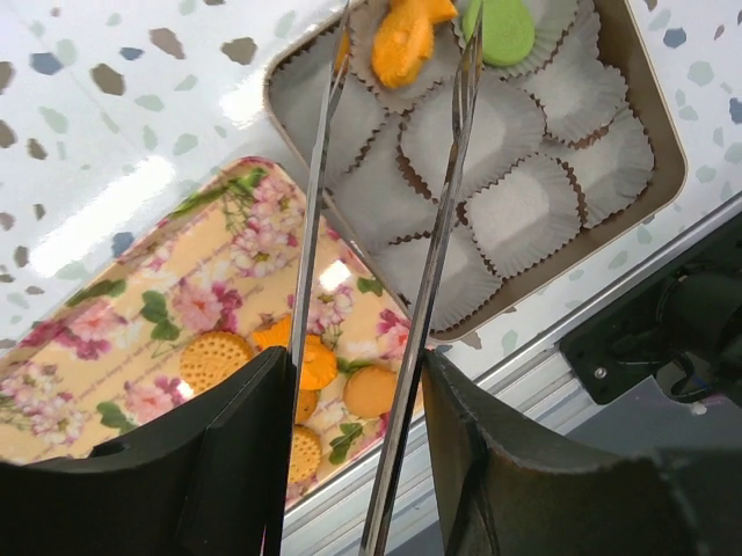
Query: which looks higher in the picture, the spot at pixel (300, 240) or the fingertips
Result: the spot at pixel (300, 240)
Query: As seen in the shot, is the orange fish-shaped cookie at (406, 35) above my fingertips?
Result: yes
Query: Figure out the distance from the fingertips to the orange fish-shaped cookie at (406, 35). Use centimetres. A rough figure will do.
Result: 19 cm
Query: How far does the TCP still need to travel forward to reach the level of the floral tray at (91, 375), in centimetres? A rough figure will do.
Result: 8 cm
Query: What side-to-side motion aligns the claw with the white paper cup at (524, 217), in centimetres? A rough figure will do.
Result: 11 cm to the right
